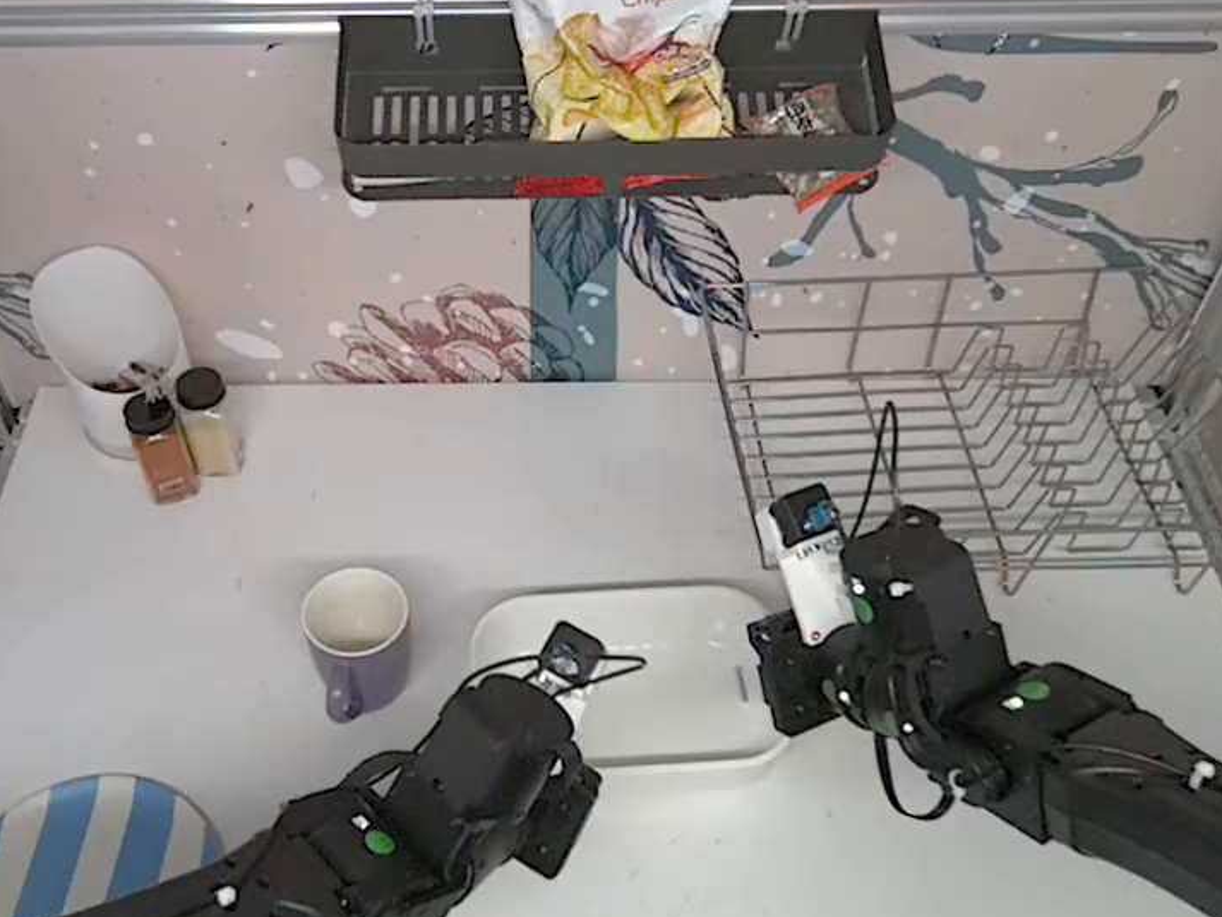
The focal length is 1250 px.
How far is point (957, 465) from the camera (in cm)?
115.8
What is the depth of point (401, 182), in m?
0.922
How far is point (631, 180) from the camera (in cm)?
92.2
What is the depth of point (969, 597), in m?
0.660
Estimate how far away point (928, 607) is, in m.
0.647
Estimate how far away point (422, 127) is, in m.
0.951
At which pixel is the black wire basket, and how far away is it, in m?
(424, 113), 0.953 m
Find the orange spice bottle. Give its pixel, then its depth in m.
(172, 470), 1.130 m
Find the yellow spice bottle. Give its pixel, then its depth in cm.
(218, 444), 114.7 cm
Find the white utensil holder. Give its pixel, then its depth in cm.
(115, 324), 112.9 cm
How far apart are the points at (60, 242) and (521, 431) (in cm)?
46.3
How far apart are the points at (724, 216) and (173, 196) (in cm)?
50.0
